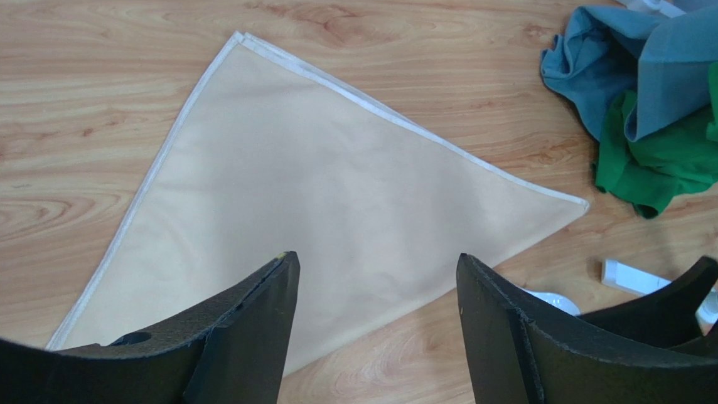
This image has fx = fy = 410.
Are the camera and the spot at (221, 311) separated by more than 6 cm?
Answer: Yes.
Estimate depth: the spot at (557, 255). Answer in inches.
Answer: About 19.8 in.
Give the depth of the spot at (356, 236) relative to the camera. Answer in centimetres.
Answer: About 42.7 cm.
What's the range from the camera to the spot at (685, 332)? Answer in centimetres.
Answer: About 30.1 cm.
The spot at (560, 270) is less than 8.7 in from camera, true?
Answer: No.
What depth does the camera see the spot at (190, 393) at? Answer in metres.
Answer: About 0.065 m.
